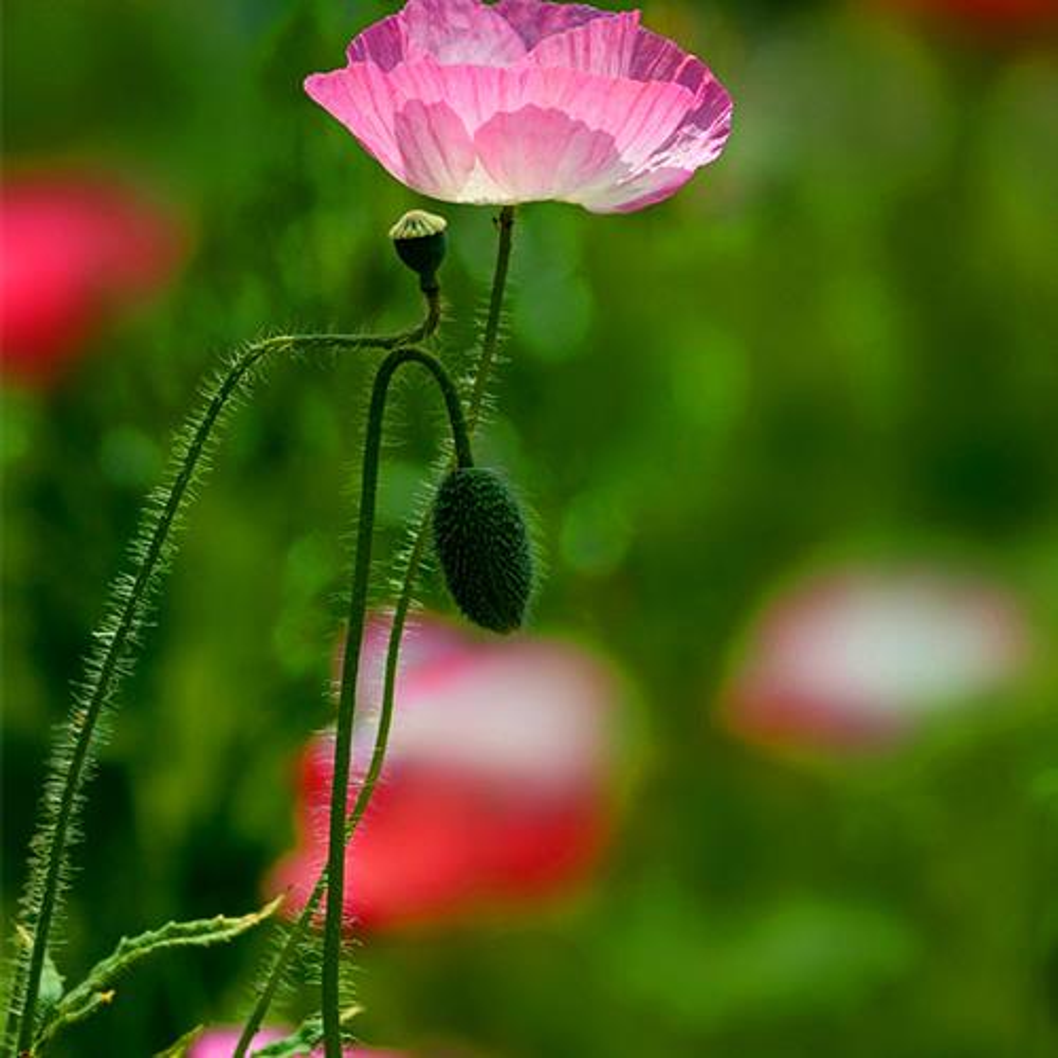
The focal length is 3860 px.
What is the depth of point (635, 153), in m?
0.51
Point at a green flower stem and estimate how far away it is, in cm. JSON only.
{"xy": [491, 316], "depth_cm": 50.9}
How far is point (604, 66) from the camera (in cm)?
51.5
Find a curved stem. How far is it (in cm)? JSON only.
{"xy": [354, 652], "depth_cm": 47.8}
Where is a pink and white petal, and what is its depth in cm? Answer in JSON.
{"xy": [555, 92], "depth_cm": 49.8}
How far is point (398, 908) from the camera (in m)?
0.75
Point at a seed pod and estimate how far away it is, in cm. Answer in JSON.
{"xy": [483, 549], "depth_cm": 49.8}
